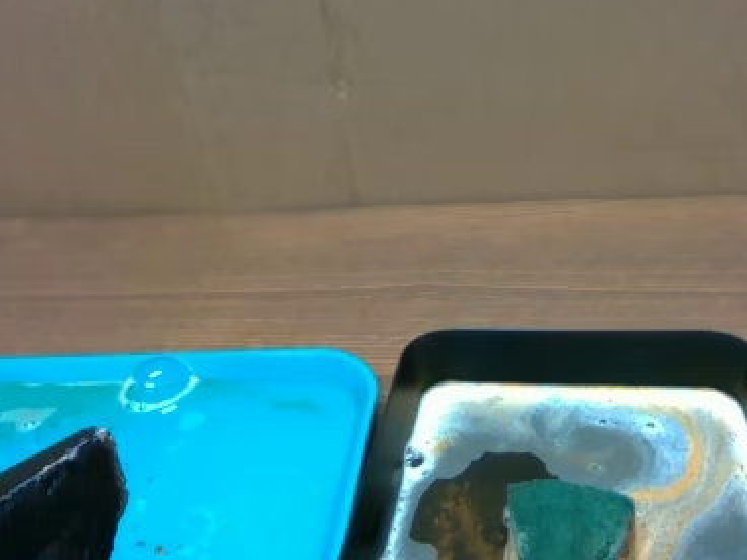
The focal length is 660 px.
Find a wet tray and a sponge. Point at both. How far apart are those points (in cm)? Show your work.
Wet tray: at (634, 412), depth ≈ 34.8 cm
Sponge: at (567, 518), depth ≈ 26.4 cm
Offset across the image ≈ 5.6 cm
Depth offset = 34.8 - 26.4 = 8.4 cm
Total distance = sqrt(offset across the image^2 + depth offset^2) = sqrt(5.6^2 + 8.4^2) = 10.1 cm
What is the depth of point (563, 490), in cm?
27.4
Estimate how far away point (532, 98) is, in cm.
58.4
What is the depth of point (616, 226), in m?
0.568
